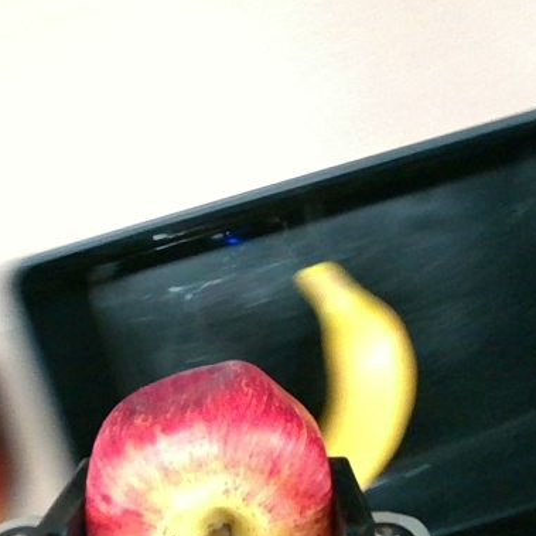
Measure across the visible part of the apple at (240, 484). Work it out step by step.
True span ≈ 5.9 cm
Opposite edges: (86, 484), (330, 484)
Apparent span = 330 - 86 = 244 px
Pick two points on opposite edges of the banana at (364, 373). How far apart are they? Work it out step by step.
True span ≈ 11.0 cm
Opposite edges: (346, 271), (381, 468)
Apparent span = √((381 - 346)² + (468 - 271)²) = 200 px
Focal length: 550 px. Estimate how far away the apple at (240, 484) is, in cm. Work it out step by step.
Depth = focal length · true span / apparent span = 550 · 5.9 / 244 = 13.3 cm
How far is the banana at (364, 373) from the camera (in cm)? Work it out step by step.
Depth = focal length · true span / apparent span = 550 · 11.0 / 200 = 30.2 cm
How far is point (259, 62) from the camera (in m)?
0.305
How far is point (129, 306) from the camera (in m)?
0.317
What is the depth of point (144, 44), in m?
0.302
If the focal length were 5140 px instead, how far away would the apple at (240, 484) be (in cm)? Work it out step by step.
Depth = focal length · true span / apparent span = 5140 · 5.9 / 244 = 124.3 cm
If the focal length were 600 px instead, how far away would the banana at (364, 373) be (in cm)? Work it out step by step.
Depth = focal length · true span / apparent span = 600 · 11.0 / 200 = 33.0 cm
